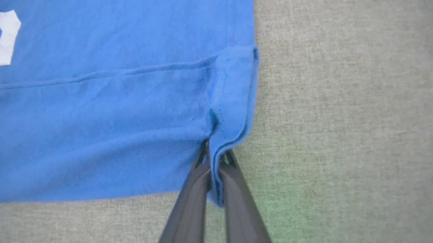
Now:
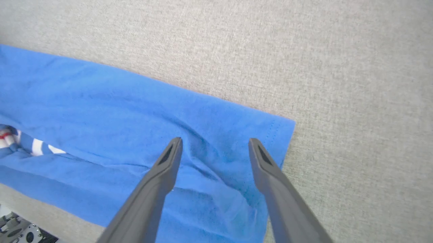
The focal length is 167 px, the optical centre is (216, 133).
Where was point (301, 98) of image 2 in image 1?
[273, 107]
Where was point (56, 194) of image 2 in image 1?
out of view
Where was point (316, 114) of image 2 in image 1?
[301, 127]
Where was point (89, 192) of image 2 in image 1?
out of view
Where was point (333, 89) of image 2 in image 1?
[315, 81]
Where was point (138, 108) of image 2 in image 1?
[42, 195]
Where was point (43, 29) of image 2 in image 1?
out of view
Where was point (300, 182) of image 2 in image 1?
[306, 233]
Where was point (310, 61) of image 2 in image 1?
[271, 45]
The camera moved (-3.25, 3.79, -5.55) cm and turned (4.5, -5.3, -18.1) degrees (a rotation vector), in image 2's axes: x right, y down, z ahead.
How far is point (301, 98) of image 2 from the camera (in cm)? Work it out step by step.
In image 1: (273, 107)
Lens distortion: small
Without the rotation = (273, 107) rotated by (-4.5, 5.3, 18.1) degrees = (294, 141)
Disparity in y = 141 − 98 = 43 px
Pixels from centre = 141 − 133 = 8 px
Depth = (focal length × move down − pixels from centre × move ahead) / disparity = (167 × 3.79 − 8 × (-5.55)) / 43 = (632.93 − (-44.4)) / 43 = 677.33 / 43 = 15.8 cm
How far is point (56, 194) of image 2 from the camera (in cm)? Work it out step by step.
In image 1: out of view, so can't triangulate
Estimated depth ≈ 15.7 cm
